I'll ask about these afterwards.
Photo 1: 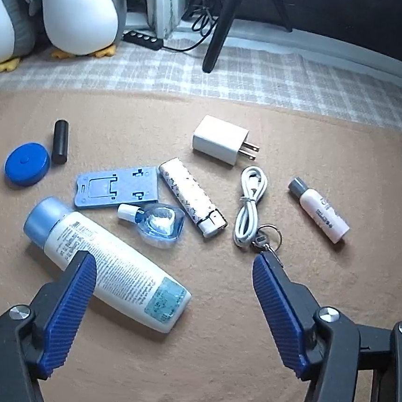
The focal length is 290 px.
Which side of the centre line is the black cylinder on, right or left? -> left
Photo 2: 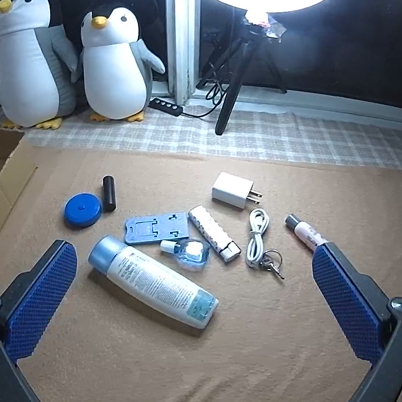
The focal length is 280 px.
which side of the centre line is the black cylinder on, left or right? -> left
